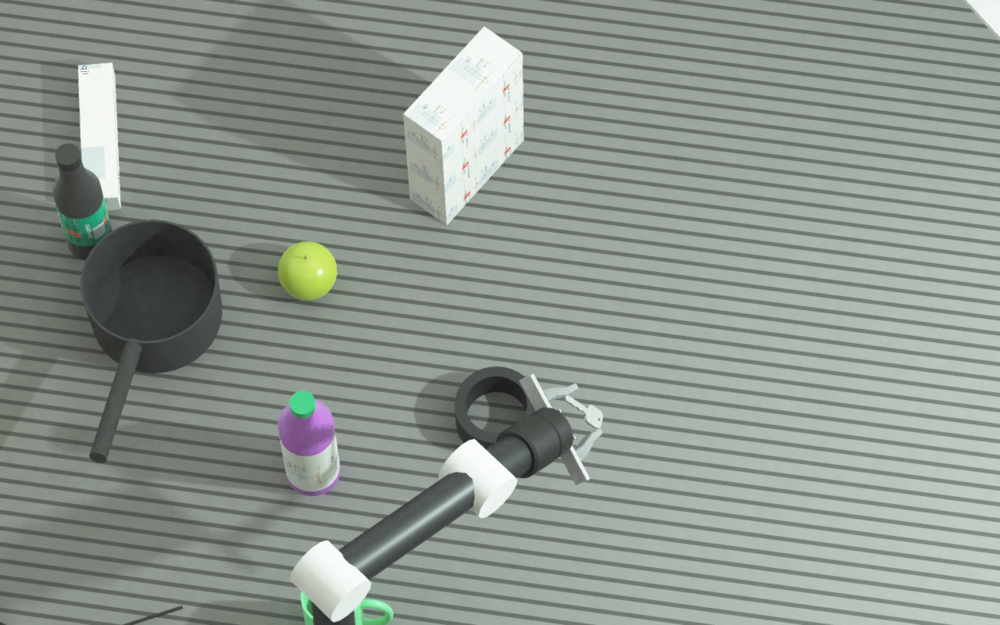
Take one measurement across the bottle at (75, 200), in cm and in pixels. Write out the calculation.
Real size ≈ 5.9 cm
Opposite edges: (56, 206), (102, 194)
Size in the image = √((102 − 56)² + (206 − 194)²) = 48 px
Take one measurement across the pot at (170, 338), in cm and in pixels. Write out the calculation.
Real size ≈ 14.7 cm
Opposite edges: (98, 342), (216, 336)
Size in the image = √((216 − 98)² + (342 − 336)²) = 118 px
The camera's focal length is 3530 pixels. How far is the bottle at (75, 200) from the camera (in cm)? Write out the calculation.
Depth = focal length × real size ÷ size in the image = 3530 × 5.9 ÷ 48 = 433.9 cm
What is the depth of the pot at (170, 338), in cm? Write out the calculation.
Depth = focal length × real size ÷ size in the image = 3530 × 14.7 ÷ 118 = 439.8 cm
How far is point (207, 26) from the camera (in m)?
4.625
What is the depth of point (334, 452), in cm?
427.4
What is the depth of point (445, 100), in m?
4.313
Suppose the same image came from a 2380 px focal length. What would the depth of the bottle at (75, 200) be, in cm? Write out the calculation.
Depth = focal length × real size ÷ size in the image = 2380 × 5.9 ÷ 48 = 292.5 cm
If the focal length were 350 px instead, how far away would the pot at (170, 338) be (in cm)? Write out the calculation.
Depth = focal length × real size ÷ size in the image = 350 × 14.7 ÷ 118 = 43.6 cm
